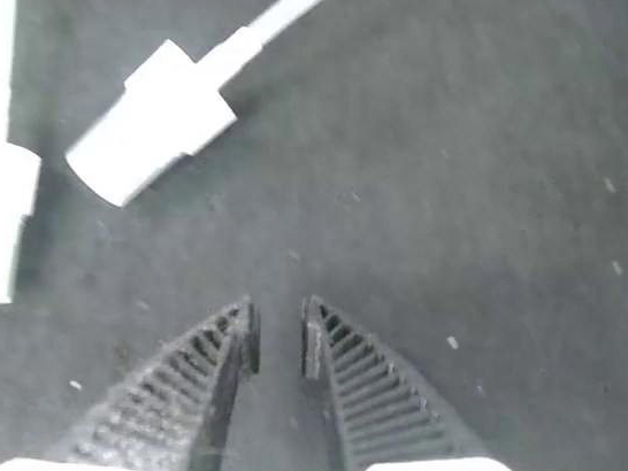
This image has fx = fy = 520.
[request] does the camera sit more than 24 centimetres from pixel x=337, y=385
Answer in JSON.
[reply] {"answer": false}
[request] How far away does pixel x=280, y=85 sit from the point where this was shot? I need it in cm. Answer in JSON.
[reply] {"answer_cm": 14.0}
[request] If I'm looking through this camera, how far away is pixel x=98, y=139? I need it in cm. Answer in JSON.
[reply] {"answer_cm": 13.7}
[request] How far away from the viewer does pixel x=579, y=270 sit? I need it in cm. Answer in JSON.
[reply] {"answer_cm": 13.8}
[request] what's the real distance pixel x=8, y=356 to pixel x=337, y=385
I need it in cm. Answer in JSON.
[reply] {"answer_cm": 9.4}
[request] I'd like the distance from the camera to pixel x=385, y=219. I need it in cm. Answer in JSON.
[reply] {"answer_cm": 14.0}
